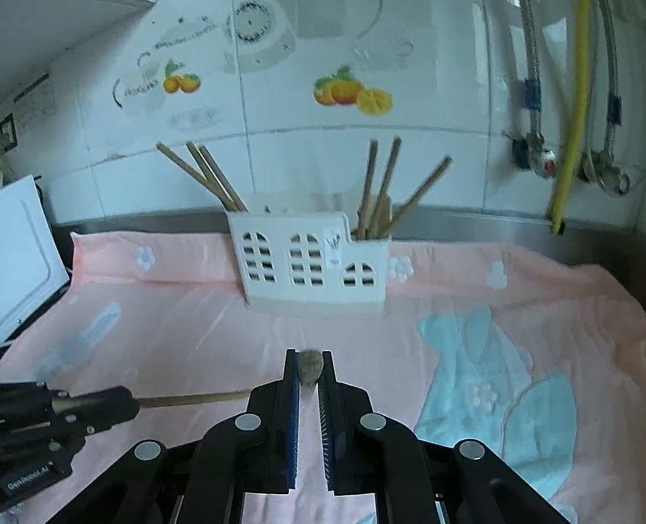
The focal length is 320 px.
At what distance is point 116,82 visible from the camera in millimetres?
390

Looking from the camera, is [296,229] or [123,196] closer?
[296,229]

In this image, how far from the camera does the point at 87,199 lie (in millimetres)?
513

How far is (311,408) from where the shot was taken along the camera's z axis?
0.951 feet

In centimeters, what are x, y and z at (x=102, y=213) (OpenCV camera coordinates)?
(-43.3, -10.2, 52.5)

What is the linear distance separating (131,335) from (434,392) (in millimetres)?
397

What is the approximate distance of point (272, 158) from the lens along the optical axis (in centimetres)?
43.5

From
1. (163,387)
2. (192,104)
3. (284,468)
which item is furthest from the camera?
(192,104)

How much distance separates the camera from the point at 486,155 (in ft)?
1.257

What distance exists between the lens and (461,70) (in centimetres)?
33.4

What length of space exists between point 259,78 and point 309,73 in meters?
0.069

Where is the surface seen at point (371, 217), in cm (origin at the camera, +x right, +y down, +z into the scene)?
(5.5, -5.0, 36.0)

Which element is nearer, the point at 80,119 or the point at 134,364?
the point at 134,364

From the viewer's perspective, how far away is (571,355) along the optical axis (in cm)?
30.0

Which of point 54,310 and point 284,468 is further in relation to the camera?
point 54,310

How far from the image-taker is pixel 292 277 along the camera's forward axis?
1.307ft

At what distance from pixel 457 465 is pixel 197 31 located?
1.695 ft

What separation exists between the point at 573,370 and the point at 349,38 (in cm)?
48.7

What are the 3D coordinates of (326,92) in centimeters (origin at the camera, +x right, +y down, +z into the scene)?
(0.7, -22.0, 38.0)

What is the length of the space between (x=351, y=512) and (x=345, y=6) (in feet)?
1.751

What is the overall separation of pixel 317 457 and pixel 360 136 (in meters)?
0.374

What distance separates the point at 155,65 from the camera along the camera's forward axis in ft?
1.233

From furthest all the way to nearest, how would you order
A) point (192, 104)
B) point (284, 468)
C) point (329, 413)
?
point (192, 104) > point (329, 413) > point (284, 468)
